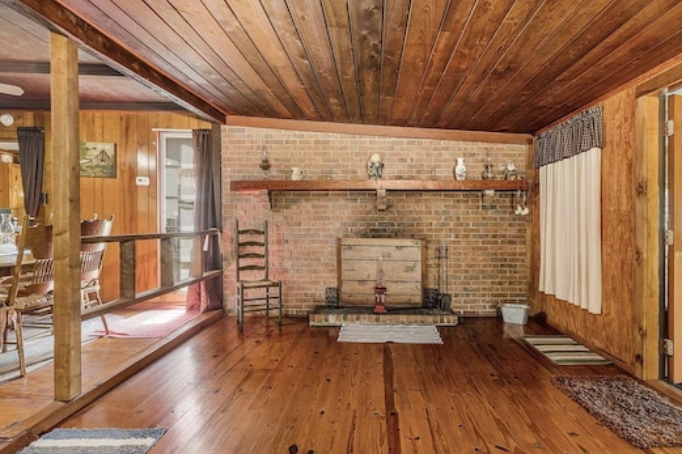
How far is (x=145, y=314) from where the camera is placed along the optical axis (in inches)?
200

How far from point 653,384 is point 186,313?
4.78 metres

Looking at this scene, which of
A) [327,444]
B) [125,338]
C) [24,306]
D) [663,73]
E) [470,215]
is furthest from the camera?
[470,215]

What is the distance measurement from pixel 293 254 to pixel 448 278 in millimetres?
1946

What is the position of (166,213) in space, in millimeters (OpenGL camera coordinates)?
(-2404, 174, -5615)

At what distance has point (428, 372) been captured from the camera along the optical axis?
9.66ft

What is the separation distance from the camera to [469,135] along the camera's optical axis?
187 inches

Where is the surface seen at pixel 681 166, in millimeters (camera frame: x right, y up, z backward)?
(2462, 435, -2705)

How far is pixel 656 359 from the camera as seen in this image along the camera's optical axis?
2718mm

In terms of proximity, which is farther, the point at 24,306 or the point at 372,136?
the point at 372,136

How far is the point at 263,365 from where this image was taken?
3171 mm

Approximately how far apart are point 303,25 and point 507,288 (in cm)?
384

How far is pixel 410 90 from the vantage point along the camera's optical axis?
11.2 feet

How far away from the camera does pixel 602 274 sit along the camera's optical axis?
3299 mm

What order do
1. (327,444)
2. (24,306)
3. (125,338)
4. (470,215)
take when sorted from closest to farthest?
(327,444), (24,306), (125,338), (470,215)

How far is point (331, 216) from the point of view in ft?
16.1

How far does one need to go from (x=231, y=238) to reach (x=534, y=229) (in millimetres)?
3731

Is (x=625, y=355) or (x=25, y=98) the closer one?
(x=625, y=355)

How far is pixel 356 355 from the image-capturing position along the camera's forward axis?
3.39 meters

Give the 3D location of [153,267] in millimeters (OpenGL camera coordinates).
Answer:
(-2559, -566, -5539)

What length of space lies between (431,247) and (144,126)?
4138 mm

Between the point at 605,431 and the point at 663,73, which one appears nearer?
the point at 605,431

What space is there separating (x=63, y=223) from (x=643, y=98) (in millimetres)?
4018
